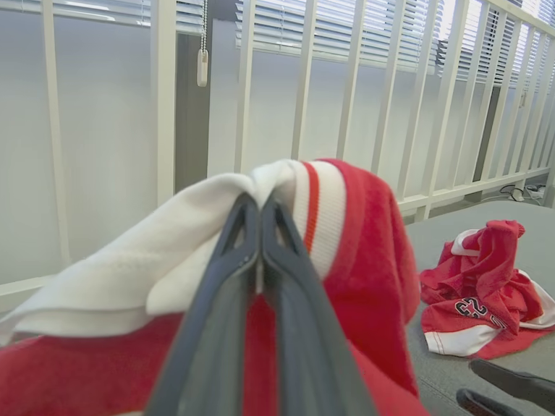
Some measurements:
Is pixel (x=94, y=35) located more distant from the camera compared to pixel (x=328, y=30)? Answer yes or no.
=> no
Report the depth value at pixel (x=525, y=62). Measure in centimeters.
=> 183.0
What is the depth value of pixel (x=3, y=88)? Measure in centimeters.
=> 68.1
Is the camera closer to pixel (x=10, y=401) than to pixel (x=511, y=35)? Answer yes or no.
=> yes
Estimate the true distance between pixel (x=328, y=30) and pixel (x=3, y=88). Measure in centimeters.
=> 84.6
